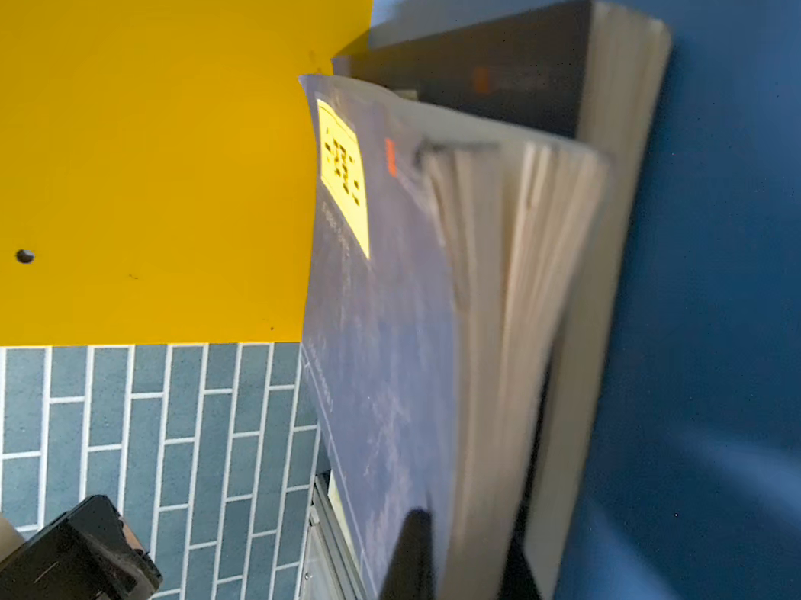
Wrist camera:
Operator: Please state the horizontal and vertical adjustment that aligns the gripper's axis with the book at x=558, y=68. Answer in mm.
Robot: The gripper should go 21mm right and 72mm up.
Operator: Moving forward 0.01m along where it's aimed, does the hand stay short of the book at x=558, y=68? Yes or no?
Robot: Yes.
